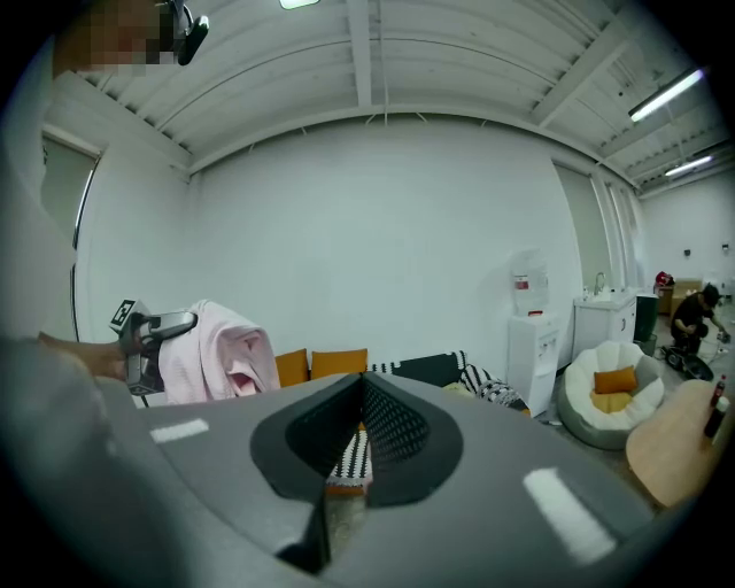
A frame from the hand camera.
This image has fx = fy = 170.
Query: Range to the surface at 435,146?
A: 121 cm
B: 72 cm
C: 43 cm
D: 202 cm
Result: A
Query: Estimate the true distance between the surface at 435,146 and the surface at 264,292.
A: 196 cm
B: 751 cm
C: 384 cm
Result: A
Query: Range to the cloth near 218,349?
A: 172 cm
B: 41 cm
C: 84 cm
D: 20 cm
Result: D
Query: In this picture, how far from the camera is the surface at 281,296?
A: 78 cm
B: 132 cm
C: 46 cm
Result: B
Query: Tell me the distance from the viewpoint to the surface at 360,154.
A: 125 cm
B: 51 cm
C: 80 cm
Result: A
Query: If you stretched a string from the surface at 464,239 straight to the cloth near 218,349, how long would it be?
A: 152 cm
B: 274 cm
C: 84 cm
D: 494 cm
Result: A
